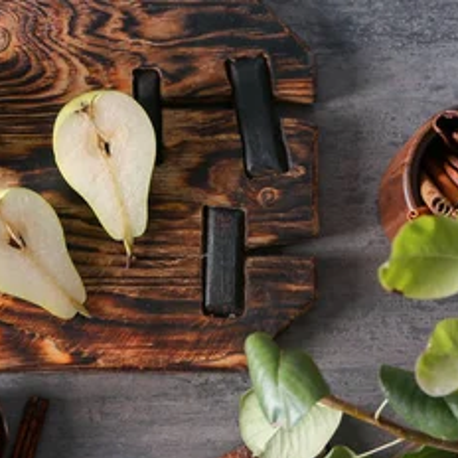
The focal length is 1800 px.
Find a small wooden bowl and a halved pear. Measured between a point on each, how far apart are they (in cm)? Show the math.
Small wooden bowl: at (411, 160), depth ≈ 106.8 cm
Halved pear: at (109, 158), depth ≈ 107.4 cm
Gap in the image plane ≈ 18.0 cm
Depth gap = 107.4 − 106.8 = 0.6 cm
Straight-line distance = √(gap in the image plane² + depth gap²) = √(18.0² + 0.6²) = 18.0 cm
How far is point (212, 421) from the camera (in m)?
1.130
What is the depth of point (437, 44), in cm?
113.3
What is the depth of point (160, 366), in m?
1.102
